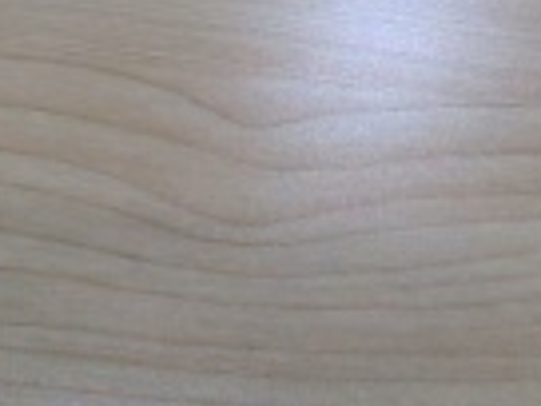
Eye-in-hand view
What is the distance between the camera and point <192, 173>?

5.9 inches

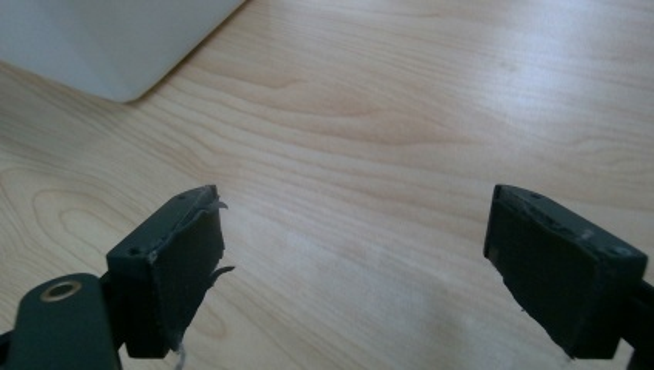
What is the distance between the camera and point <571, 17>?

8.3 inches

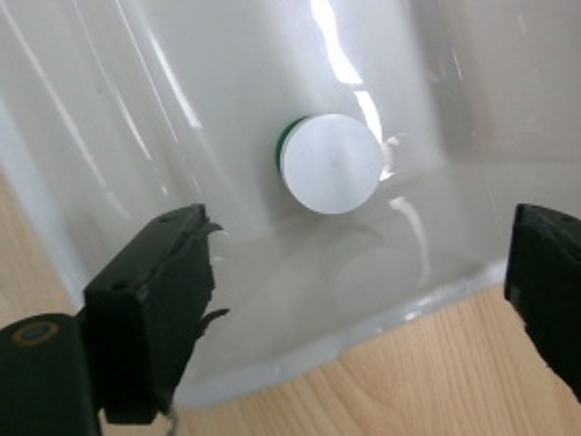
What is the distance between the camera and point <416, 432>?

10.4 inches

